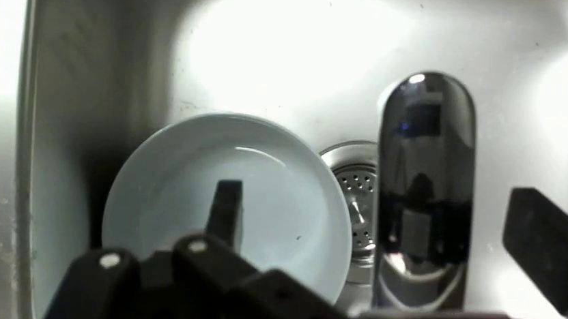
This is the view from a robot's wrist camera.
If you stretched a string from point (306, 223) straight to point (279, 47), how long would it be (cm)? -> Best guess: 15.0 centimetres.
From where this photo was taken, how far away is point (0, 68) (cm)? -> I'd say 28.3 centimetres.
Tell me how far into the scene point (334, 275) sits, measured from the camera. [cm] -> About 38.1 centimetres.
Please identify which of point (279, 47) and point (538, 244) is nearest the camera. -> Point (538, 244) is the nearer one.
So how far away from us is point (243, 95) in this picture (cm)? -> Close to 42.8 centimetres.
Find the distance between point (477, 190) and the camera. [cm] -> Roughly 42.1 centimetres.
